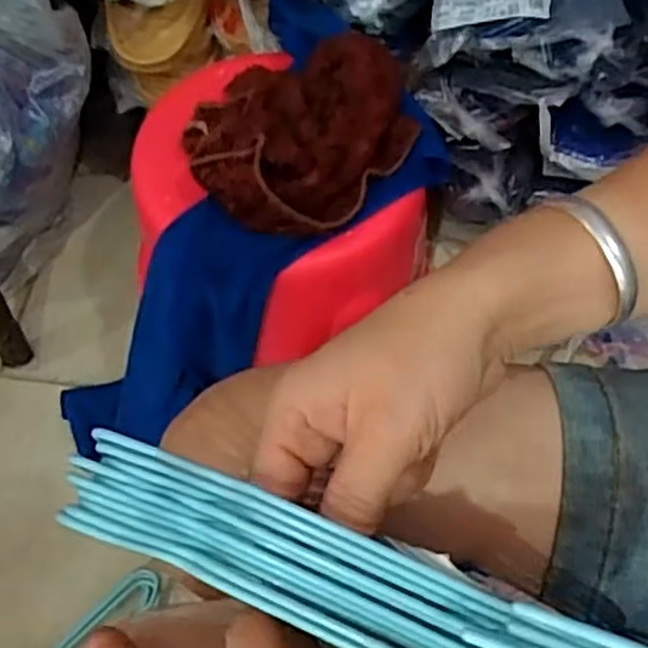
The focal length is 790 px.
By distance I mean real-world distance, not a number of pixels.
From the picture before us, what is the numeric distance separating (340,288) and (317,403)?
0.389 m

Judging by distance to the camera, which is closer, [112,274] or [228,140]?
[228,140]

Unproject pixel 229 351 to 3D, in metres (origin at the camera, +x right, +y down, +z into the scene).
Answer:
(-0.078, 0.023, 0.671)

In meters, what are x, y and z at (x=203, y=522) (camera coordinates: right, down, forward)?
(-0.041, 0.069, 0.279)

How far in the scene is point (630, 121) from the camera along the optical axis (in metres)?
0.826

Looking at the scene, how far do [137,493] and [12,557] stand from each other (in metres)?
0.521

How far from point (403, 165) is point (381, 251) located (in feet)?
0.244

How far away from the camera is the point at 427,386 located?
0.272 meters

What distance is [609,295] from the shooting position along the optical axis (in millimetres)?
304

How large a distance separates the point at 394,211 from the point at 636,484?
14.26 inches

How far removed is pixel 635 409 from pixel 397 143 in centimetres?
37.0

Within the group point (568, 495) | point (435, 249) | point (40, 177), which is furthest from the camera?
point (435, 249)

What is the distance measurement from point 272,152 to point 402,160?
11.6cm

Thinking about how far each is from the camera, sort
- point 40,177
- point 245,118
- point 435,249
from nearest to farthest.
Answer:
point 245,118
point 40,177
point 435,249

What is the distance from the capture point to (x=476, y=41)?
0.669 metres

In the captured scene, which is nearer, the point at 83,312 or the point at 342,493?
the point at 342,493

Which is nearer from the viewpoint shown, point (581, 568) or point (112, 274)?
point (581, 568)

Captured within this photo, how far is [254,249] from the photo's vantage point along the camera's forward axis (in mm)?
617

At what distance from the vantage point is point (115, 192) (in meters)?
0.944

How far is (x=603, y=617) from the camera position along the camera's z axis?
35.6cm

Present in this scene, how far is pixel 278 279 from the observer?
63.4 centimetres

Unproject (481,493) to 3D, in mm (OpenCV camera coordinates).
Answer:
(69, 74, 340)

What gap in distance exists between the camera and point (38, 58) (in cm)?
72.9
